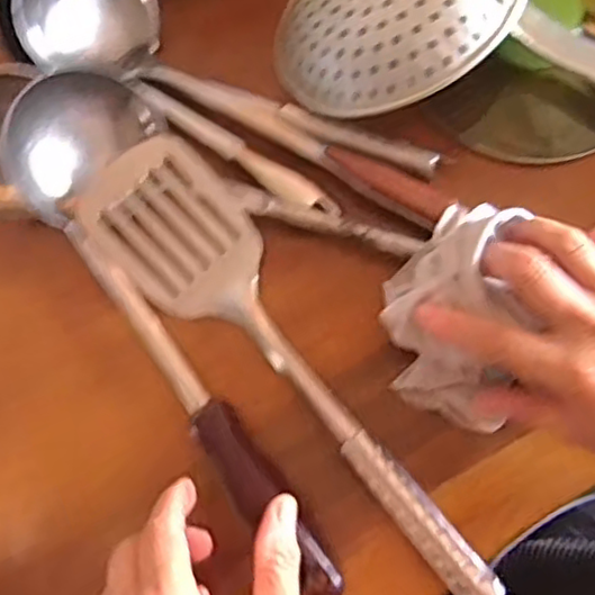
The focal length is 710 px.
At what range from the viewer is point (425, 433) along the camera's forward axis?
0.416 metres

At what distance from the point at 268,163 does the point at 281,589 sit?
9.39 inches

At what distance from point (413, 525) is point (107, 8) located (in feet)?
1.186

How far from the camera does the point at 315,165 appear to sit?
0.443m

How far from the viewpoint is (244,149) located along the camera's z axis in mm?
451

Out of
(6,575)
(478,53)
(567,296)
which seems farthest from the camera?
(6,575)

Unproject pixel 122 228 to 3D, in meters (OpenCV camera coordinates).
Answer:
(-0.102, -0.043, 0.441)

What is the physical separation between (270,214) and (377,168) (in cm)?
7.0

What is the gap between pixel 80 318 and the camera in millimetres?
469

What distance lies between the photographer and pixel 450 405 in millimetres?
399

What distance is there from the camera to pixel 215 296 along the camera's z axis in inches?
17.35

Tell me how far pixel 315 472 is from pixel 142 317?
0.439ft

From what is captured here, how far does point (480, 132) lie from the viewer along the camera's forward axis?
54.0 centimetres

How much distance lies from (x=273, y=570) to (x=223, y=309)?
152 mm

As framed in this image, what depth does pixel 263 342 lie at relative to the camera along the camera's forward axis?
1.413ft

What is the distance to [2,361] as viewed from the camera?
464 mm

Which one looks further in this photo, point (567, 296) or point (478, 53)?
point (478, 53)

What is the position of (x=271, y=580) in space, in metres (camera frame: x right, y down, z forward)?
(-0.009, 0.123, 0.341)

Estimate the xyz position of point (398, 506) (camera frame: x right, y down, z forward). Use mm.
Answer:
(56, 108, 391)

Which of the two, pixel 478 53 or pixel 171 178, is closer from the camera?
pixel 478 53

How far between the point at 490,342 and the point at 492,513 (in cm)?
10.7

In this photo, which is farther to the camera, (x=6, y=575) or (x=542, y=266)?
(x=6, y=575)

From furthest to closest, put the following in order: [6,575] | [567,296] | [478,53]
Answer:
[6,575] > [478,53] > [567,296]
